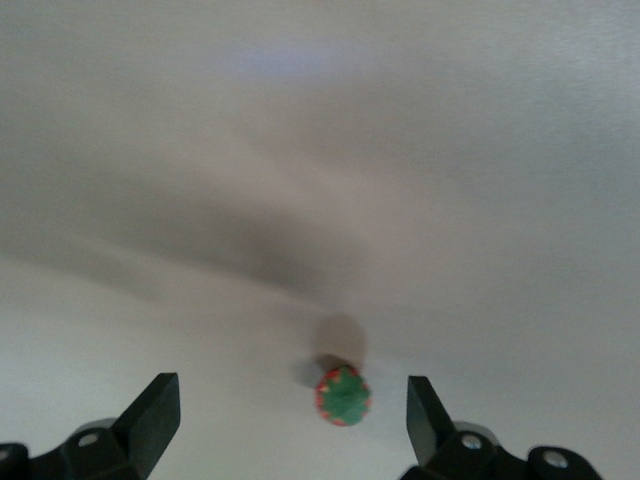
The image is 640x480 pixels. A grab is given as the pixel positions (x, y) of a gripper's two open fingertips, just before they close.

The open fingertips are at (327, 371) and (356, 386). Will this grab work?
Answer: No

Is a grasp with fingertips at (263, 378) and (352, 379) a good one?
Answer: No

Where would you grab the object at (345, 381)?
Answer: [[297, 379], [387, 378]]

